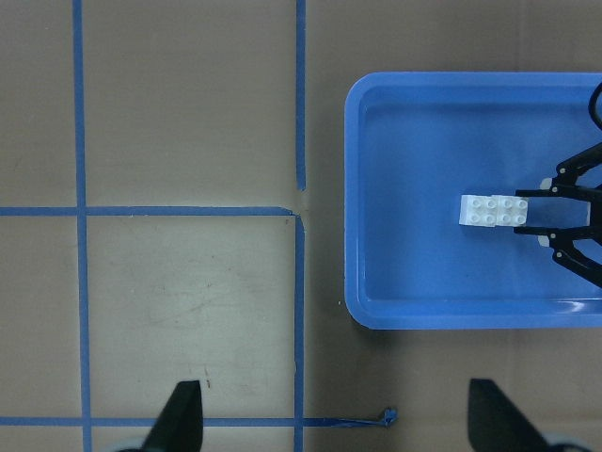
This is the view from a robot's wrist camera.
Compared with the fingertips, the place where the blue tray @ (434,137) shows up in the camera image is higher.
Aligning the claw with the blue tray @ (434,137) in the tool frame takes 13 cm right and 12 cm up.
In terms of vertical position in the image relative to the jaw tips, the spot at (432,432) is further down.
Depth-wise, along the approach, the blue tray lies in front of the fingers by 33 cm.
